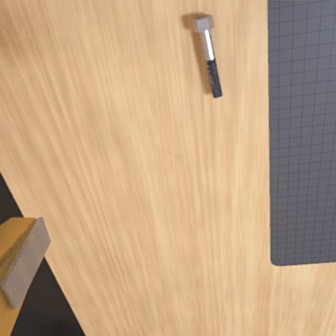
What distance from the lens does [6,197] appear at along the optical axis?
1.55m

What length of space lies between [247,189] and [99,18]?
0.620ft

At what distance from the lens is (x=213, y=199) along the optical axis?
12.19 inches

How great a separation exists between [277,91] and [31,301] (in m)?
2.19

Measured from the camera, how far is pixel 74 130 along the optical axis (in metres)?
0.28

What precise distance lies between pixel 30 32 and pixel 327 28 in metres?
0.21

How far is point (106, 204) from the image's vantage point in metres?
0.33

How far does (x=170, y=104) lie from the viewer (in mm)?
257

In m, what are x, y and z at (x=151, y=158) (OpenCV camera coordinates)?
(-0.014, -0.008, 0.289)

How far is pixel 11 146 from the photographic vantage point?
0.968ft

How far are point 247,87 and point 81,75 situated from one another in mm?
127

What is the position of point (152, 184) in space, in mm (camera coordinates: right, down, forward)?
(-14, 16, 306)

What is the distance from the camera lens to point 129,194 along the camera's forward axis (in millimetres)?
315

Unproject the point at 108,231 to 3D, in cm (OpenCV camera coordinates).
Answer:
(-6.3, 6.7, 34.7)

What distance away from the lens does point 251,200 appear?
306 millimetres

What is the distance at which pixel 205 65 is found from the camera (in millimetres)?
237
